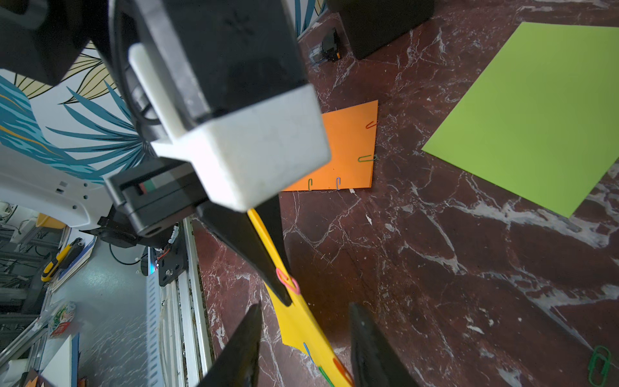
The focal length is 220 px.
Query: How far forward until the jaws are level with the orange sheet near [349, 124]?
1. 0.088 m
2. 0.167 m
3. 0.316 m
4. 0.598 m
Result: 3
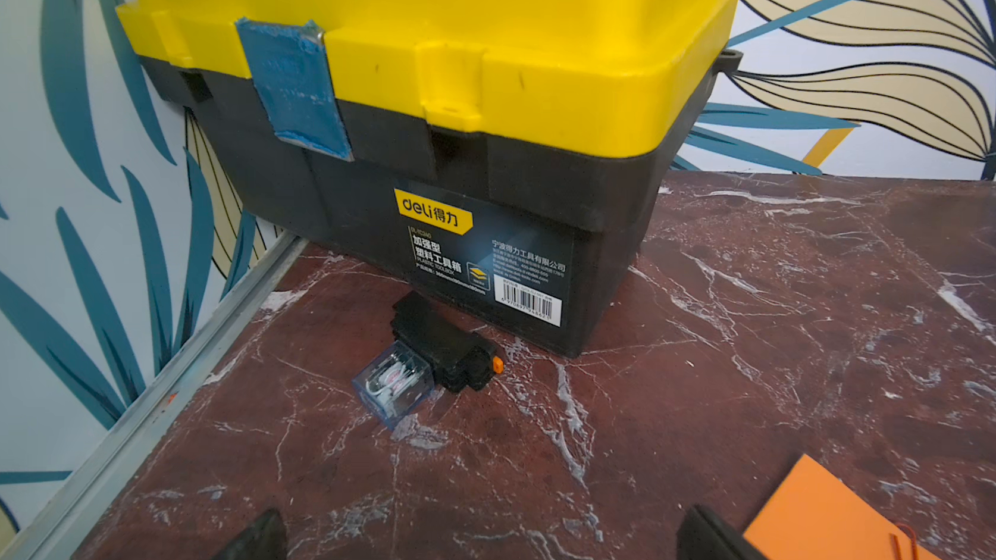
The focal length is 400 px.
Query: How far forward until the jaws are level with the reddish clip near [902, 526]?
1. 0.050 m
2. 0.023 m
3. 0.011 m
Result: 1
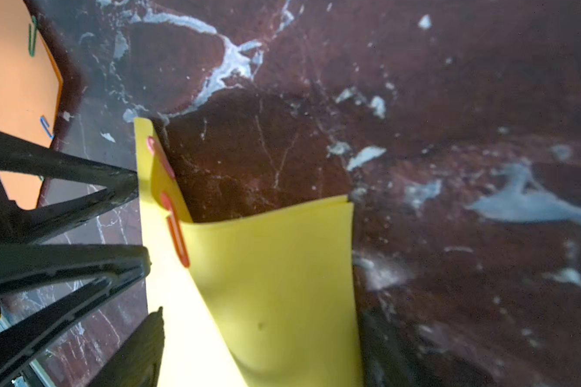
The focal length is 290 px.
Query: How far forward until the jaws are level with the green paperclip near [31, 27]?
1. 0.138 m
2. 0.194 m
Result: 1
